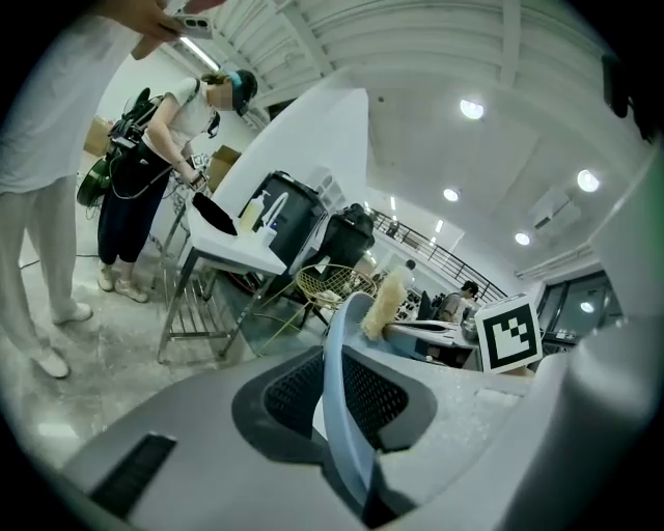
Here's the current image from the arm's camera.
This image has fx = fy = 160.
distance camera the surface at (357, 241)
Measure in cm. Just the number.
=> 129.0
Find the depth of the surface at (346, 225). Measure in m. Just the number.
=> 1.340
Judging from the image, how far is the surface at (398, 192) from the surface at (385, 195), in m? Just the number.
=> 0.649
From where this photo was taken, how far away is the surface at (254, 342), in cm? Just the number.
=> 88.6
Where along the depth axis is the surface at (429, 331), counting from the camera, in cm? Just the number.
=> 17.6
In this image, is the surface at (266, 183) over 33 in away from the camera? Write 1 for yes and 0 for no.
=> 1
